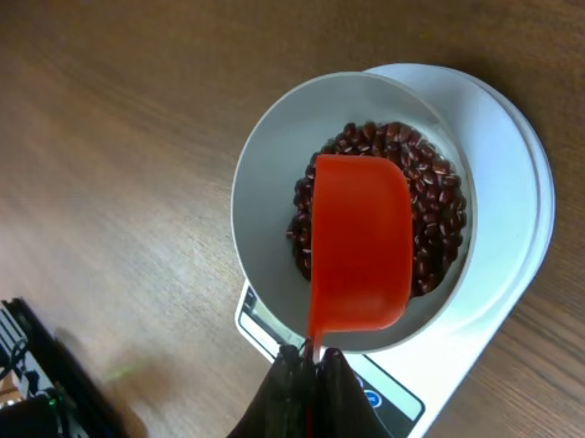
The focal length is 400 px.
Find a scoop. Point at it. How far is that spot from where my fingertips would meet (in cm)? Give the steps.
Where the fingertips would meet: at (316, 368), depth ≈ 9.5 cm
Scoop: at (360, 269), depth ≈ 12.4 cm
Ahead = object depth - fingertip depth = 12.4 - 9.5 = 2.9 cm
Right of the fingertips ≈ 1.4 cm
Down from the fingertips ≈ -2.0 cm
Straight-line distance = √(ahead² + right² + down²) = √(2.9² + 1.4² + (-2.0)²) = 3.8 cm
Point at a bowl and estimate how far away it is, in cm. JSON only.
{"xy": [341, 98], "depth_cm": 18.5}
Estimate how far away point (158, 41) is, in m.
0.37
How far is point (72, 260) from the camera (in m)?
0.48
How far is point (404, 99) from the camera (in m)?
0.17
